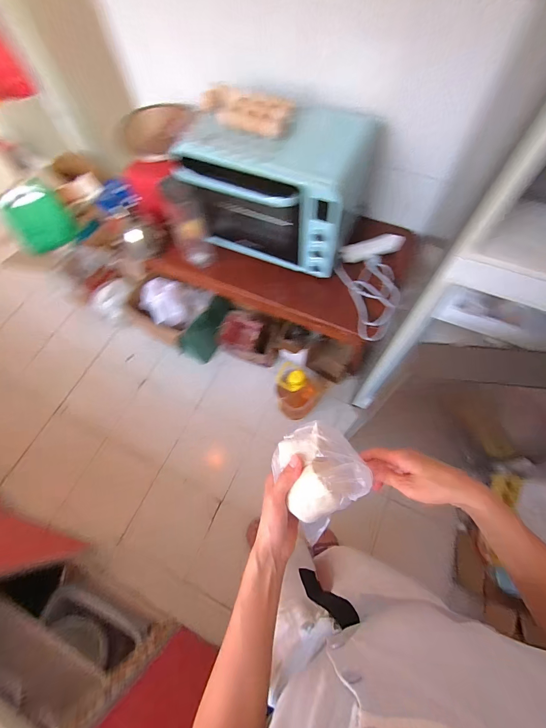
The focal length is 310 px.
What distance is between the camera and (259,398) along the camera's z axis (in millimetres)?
1372

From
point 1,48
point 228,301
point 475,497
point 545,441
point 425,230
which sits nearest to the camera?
point 475,497

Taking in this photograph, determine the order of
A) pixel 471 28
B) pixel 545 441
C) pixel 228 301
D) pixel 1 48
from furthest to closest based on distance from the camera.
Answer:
pixel 1 48 > pixel 228 301 > pixel 545 441 > pixel 471 28

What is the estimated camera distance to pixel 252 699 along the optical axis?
0.953ft

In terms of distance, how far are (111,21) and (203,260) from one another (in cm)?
83.7

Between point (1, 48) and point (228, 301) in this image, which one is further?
point (1, 48)

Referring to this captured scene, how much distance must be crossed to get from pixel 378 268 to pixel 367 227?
0.536 feet

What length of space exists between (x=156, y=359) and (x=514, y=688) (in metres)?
1.501

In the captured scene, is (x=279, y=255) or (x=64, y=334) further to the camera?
(x=64, y=334)

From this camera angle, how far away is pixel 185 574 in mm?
1178

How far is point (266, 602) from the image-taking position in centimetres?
33.2

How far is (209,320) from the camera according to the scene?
1.333 meters

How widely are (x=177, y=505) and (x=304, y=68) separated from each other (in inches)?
66.00

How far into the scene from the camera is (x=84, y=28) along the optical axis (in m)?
1.323

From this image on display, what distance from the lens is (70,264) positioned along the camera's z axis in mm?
1490

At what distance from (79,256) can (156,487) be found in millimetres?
1129

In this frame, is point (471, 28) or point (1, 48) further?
point (1, 48)

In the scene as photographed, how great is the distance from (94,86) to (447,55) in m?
1.584

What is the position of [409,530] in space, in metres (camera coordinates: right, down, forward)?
(0.533, 0.651, 1.205)

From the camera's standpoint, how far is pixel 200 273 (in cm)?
119.2

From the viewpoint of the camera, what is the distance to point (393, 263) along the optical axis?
113.3cm

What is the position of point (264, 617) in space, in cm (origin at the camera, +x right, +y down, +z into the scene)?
(-0.9, 26.8, 32.6)

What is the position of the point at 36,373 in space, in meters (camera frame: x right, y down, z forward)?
(-1.230, 0.049, 1.605)
